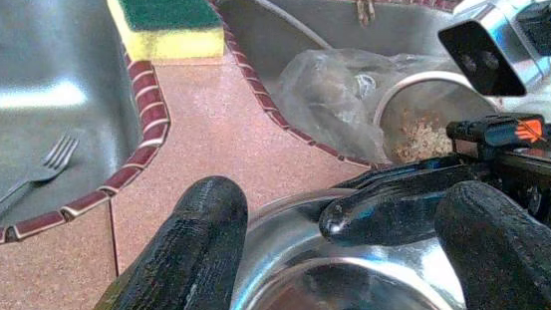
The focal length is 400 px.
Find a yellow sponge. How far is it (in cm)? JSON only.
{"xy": [165, 22], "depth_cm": 28.0}
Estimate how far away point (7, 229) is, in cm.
16.6
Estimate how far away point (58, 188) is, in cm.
37.0
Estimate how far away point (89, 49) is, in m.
0.392
